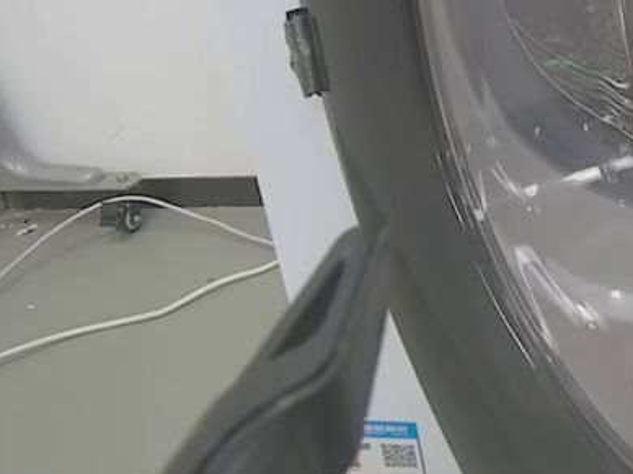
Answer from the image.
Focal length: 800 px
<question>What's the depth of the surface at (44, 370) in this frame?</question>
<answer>Around 105.8 cm.</answer>
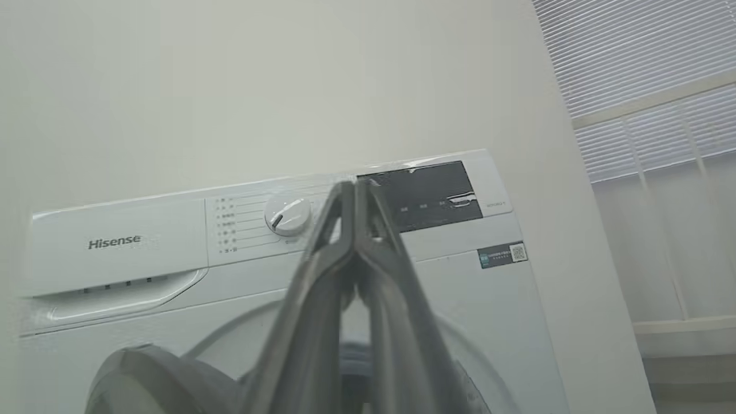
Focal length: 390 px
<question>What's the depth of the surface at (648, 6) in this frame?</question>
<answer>Around 166.6 cm.</answer>
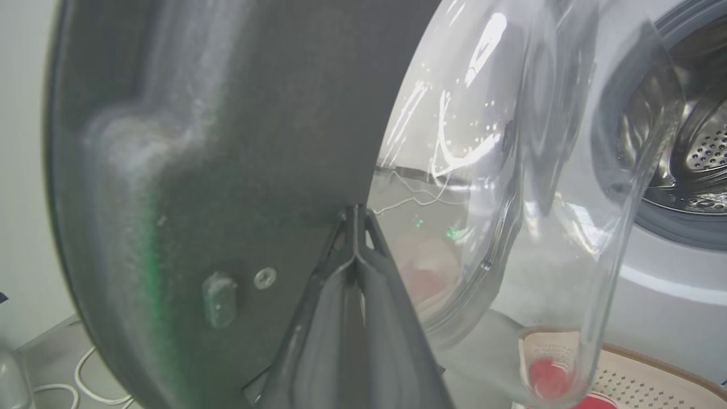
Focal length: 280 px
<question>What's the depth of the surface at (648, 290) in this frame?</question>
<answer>Around 40.9 cm.</answer>
